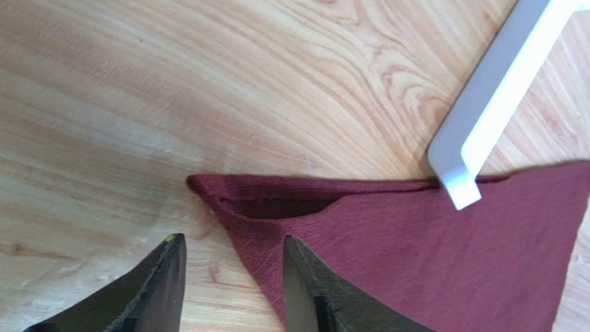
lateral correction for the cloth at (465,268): right: 16.7 centimetres
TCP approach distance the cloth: 8.5 centimetres
